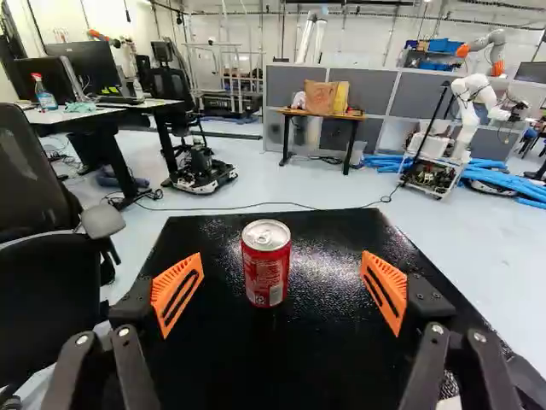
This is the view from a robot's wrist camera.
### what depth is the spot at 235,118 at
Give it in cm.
541

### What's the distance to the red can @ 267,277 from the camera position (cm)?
23

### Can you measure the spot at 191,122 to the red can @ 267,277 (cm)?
299

